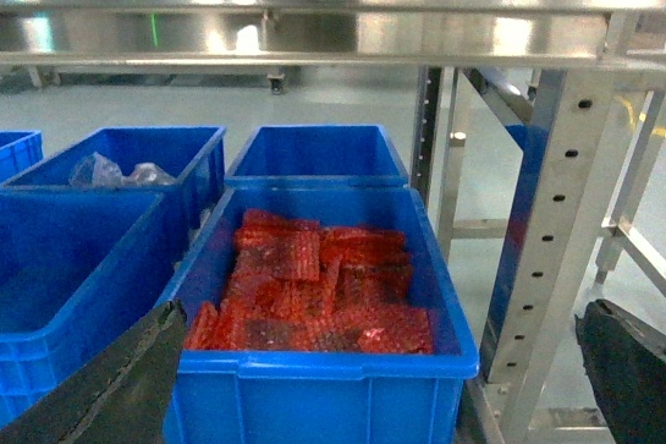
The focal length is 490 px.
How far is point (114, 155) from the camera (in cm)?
133.4
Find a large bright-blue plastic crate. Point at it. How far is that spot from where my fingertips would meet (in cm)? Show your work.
Where the fingertips would meet: pixel (378, 315), depth ~ 10.1 cm
Large bright-blue plastic crate: pixel (281, 155), depth ~ 135.8 cm
Ahead = object depth - fingertip depth = 135.8 - 10.1 = 125.7 cm
Right of the fingertips ~ -15.5 cm
Down from the fingertips ~ -15.7 cm
Total distance = sqrt(ahead**2 + right**2 + down**2) = sqrt(125.7**2 + (-15.5)**2 + (-15.7)**2) = 127.6 cm
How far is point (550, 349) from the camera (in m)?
0.618
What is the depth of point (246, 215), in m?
0.877
